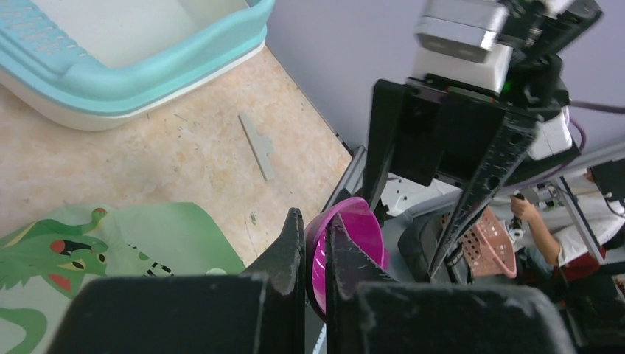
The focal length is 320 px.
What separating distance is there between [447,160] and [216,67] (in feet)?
1.344

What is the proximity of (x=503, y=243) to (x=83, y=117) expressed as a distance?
3.725 ft

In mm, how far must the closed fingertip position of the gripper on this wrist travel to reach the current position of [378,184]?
108

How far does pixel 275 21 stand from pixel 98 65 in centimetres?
58.3

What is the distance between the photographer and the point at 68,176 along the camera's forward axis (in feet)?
1.325

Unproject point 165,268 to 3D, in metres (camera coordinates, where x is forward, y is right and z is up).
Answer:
(0.309, -0.149, -0.089)

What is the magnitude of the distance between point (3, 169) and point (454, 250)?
99.7cm

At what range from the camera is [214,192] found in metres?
0.548

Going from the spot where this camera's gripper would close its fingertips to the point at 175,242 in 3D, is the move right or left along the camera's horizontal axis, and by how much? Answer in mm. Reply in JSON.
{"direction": "left", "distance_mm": 141}

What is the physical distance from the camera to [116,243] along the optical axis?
0.322 metres

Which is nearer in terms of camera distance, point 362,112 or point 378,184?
point 378,184

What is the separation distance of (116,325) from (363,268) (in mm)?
61

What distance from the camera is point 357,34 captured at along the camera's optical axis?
793mm

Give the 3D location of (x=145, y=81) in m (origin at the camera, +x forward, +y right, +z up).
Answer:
(0.396, -0.216, 0.120)

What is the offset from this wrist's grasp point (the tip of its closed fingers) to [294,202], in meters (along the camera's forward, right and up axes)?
(0.529, -0.049, -0.035)

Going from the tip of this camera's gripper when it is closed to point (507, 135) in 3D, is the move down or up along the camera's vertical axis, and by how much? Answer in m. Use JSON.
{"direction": "up", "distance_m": 0.045}

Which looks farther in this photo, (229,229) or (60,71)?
(229,229)

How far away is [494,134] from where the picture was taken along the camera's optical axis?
0.699 ft

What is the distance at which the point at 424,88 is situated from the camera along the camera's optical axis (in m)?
0.223

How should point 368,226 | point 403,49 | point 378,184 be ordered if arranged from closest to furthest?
1. point 368,226
2. point 378,184
3. point 403,49

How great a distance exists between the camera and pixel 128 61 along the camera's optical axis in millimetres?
523

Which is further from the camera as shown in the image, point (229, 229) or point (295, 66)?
point (295, 66)

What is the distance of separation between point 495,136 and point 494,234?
0.944 m

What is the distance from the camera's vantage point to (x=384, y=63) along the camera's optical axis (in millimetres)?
810

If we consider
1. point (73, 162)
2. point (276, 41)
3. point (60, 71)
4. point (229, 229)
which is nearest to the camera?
point (60, 71)

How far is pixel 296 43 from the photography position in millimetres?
864

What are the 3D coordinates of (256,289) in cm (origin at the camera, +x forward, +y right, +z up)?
(3.2, -0.6, -1.1)
